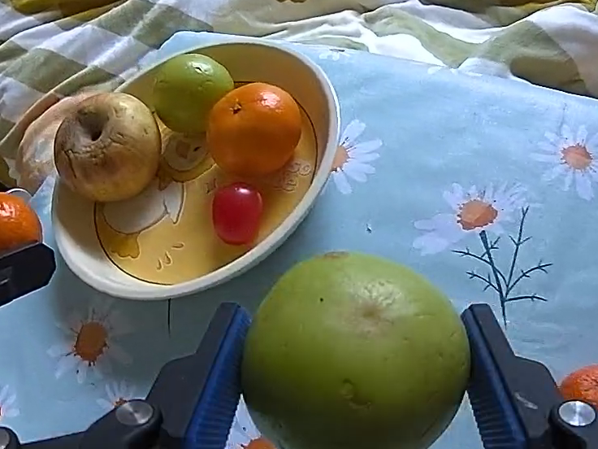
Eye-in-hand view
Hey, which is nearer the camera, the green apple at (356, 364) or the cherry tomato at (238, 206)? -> green apple
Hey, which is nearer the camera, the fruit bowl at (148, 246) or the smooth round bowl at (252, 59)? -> fruit bowl
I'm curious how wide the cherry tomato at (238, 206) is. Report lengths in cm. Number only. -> 2.8
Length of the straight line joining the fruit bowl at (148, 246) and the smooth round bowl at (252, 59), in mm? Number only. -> 149
